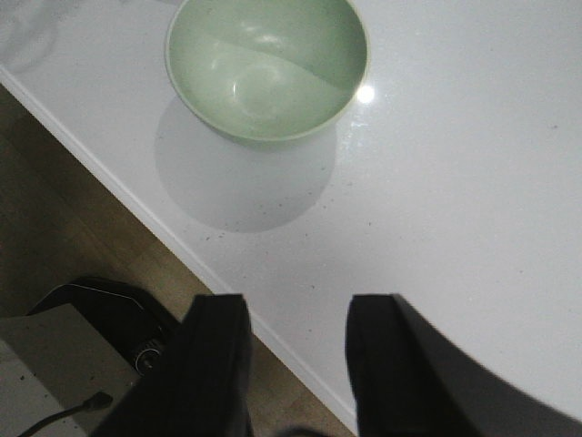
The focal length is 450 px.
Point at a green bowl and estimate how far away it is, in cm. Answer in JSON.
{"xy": [267, 70], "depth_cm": 34.5}
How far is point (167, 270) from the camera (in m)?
1.130
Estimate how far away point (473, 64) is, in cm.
37.1
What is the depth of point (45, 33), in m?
0.362
